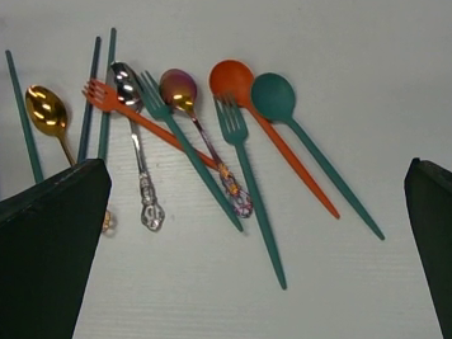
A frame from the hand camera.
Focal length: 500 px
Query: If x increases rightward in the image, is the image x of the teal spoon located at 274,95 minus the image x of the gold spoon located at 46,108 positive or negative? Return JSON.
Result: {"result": "positive"}
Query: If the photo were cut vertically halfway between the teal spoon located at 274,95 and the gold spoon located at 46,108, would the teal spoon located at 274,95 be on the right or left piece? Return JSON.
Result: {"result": "right"}
